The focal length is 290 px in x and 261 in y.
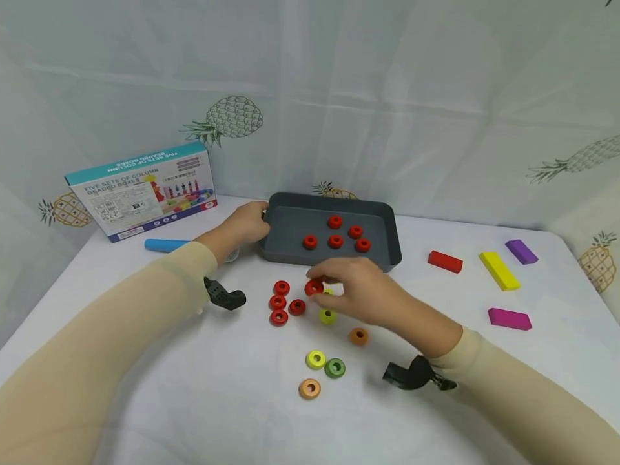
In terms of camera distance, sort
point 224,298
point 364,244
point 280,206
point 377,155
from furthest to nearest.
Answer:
point 280,206
point 364,244
point 377,155
point 224,298

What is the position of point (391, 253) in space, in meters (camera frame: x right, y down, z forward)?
(0.164, 0.047, 0.602)

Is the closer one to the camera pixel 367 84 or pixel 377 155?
pixel 367 84

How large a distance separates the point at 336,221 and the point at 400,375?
0.35 metres

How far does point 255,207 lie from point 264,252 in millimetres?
111

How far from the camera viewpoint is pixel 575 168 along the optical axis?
0.55m

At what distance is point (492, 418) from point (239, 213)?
17.44 inches

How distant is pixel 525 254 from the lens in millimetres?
626

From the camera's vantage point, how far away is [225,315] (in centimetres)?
47.9

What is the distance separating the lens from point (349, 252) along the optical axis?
601mm

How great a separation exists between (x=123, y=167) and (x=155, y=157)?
52 millimetres

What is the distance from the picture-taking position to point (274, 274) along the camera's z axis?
1.800 feet

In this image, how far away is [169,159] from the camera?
1.650 ft

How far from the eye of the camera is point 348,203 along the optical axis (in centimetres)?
66.3

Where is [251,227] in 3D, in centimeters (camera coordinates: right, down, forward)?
(-9.6, -0.9, 47.5)

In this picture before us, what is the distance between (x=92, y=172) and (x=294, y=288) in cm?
38.8

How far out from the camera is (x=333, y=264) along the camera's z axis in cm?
38.8

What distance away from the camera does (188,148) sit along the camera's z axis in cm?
51.8

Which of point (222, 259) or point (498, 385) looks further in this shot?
point (222, 259)

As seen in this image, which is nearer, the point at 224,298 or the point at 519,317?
the point at 224,298

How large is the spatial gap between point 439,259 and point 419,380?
30.4cm

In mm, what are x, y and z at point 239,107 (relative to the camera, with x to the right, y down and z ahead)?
(-114, -224, 470)

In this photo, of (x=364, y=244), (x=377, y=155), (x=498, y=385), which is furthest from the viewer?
(x=364, y=244)
